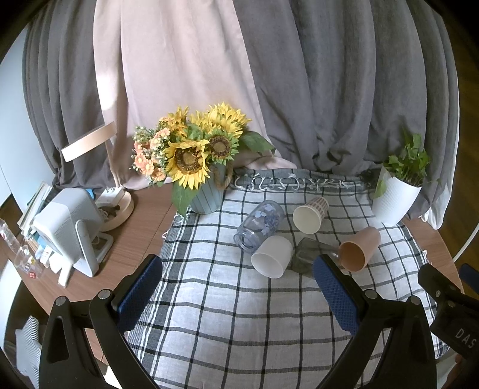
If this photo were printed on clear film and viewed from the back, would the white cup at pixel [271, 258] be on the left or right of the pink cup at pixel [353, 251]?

right

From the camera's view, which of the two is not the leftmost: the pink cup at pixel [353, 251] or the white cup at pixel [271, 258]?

the pink cup

